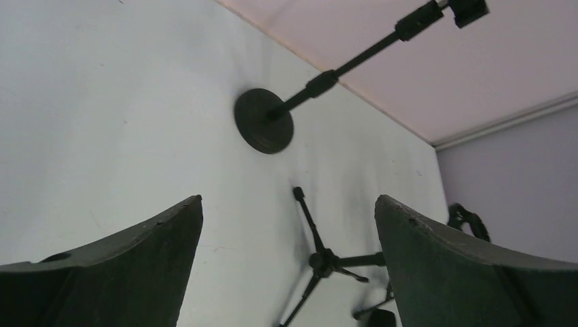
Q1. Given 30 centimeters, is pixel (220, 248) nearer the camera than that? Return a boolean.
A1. false

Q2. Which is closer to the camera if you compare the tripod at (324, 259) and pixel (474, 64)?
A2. The tripod at (324, 259), by the look of it.

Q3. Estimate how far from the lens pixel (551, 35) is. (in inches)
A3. Somewhere near 23 inches.

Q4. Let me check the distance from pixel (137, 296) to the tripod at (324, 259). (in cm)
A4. It comes to 36 centimeters.

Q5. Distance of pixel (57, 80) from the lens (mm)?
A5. 298 millimeters from the camera.

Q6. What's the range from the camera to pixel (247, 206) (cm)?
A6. The depth is 40 centimeters.

